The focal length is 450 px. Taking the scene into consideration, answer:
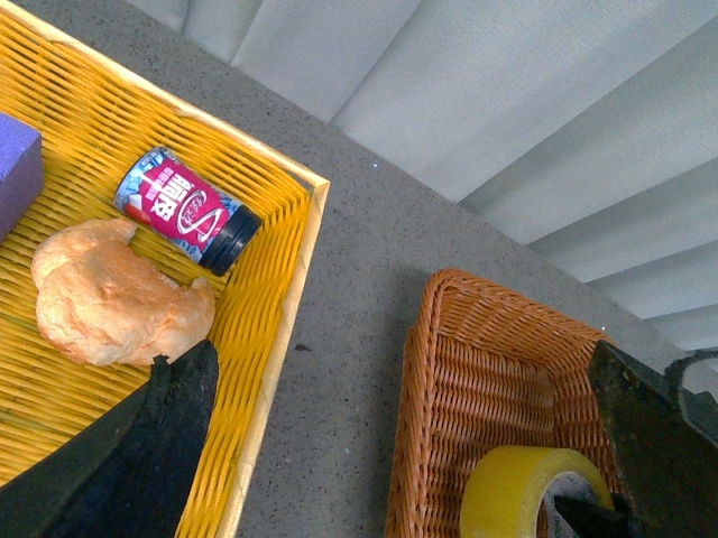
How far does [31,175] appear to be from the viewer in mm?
237

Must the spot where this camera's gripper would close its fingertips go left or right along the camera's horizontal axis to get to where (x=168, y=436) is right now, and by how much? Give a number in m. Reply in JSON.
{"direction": "left", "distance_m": 0.043}

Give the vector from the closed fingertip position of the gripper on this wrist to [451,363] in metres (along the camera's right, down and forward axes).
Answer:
(0.073, 0.061, 0.299)

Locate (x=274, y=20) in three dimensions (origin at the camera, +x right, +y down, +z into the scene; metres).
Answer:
(-0.063, -0.192, 0.335)

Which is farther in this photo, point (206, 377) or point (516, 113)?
point (516, 113)

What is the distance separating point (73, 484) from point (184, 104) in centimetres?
26.9

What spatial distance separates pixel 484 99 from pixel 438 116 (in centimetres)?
4.3

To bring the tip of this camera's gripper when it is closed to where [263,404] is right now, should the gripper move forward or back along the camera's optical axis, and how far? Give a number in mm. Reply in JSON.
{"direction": "forward", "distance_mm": 138}

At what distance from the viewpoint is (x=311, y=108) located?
410 mm

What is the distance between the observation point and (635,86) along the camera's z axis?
36.1cm

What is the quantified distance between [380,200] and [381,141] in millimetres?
58

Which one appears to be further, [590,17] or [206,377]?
[590,17]

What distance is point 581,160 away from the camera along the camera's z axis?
0.432 metres

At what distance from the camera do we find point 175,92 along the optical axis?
34.8cm

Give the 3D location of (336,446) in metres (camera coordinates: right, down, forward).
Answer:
(-0.016, 0.127, 0.330)

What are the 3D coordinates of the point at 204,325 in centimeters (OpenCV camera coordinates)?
(-9.2, 3.0, 26.7)

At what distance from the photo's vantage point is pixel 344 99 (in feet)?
1.296

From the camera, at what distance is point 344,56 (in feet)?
1.157

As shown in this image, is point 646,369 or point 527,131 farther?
point 527,131

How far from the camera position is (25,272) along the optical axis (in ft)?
0.826

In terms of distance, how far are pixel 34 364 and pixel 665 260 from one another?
0.636 metres

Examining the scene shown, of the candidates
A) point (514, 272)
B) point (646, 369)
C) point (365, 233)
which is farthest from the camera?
point (514, 272)

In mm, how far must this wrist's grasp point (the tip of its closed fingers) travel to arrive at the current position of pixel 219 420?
181

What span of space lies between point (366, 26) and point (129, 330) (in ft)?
0.865

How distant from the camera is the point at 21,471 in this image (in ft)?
0.739

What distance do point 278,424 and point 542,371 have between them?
0.295 m

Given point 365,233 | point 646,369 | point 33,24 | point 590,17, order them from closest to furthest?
point 646,369, point 33,24, point 590,17, point 365,233
